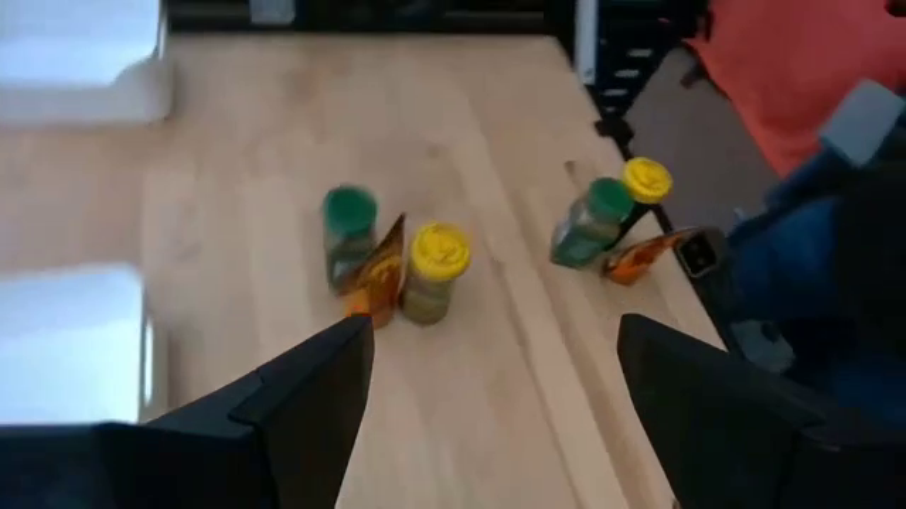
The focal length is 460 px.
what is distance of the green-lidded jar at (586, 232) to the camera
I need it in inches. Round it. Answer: 18 inches
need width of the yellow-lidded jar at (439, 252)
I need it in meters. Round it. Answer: 0.04 meters
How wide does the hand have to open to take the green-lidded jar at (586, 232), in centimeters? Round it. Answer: 5 centimeters
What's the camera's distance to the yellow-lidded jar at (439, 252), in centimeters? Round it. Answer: 36 centimeters
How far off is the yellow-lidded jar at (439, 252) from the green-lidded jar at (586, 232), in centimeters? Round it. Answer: 17 centimeters
